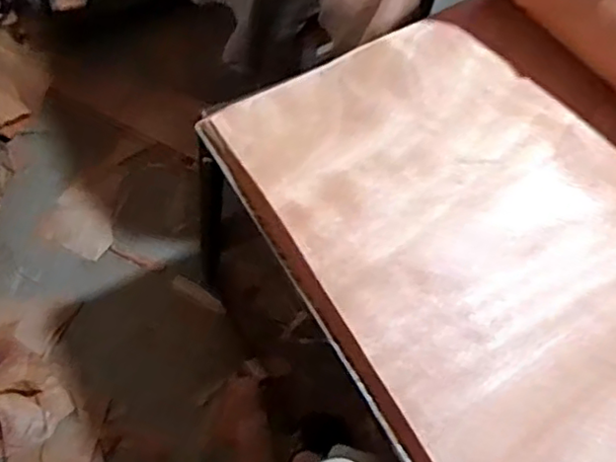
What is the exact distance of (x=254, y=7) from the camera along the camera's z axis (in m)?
1.098

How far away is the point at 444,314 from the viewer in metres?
0.665

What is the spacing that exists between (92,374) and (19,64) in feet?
2.667

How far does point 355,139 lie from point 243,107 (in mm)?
139

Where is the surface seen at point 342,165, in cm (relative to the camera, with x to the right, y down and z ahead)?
(3.5, -7.2, 73.3)

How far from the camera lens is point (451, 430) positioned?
2.018 feet

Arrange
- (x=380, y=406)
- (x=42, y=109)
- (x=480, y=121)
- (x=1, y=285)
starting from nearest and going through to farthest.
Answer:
(x=380, y=406) < (x=480, y=121) < (x=1, y=285) < (x=42, y=109)

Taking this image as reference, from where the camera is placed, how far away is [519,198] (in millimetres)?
732

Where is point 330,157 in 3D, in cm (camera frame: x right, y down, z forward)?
(2.2, -8.2, 73.7)

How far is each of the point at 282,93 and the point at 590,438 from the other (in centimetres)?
48.6

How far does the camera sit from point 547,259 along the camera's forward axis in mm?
700

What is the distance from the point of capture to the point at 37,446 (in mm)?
1073

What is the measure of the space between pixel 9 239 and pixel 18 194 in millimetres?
103

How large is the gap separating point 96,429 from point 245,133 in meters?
0.656

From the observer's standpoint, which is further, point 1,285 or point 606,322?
point 1,285

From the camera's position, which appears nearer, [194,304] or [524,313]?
[524,313]

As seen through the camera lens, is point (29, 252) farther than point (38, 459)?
Yes

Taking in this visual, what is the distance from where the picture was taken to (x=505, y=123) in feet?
2.546

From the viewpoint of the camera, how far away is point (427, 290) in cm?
67.3

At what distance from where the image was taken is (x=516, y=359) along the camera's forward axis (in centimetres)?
65.2

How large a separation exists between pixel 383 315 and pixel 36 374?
0.761 m

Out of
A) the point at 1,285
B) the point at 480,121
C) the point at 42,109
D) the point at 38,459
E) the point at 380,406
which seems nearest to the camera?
the point at 380,406

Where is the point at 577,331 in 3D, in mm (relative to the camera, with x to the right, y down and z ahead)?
(257, 98, 666)
